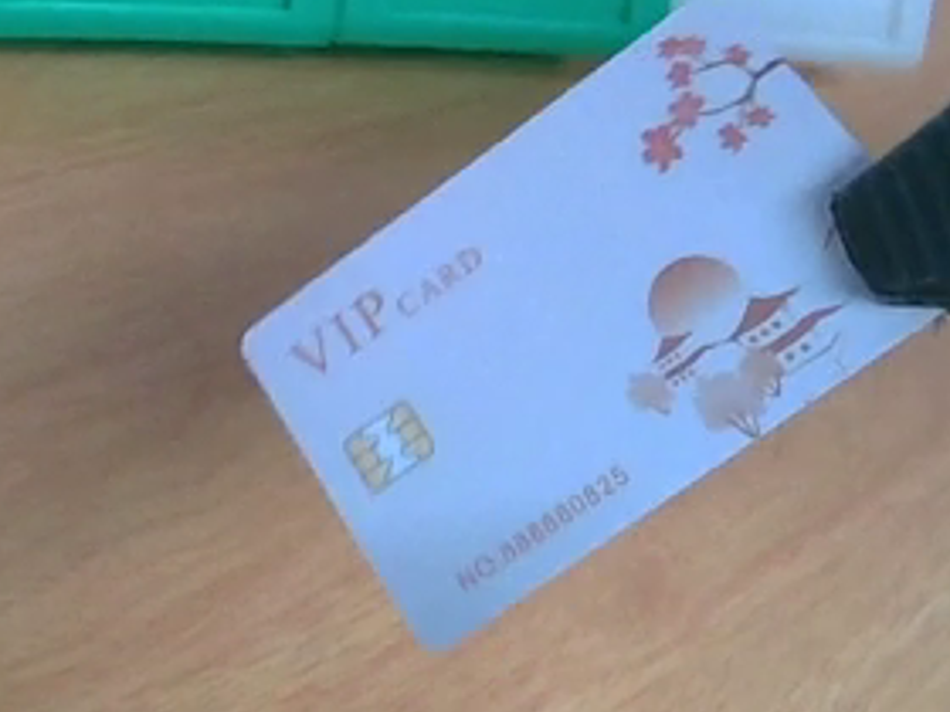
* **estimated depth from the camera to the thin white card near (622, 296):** 17.7 cm
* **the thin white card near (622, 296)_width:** 5.3 cm
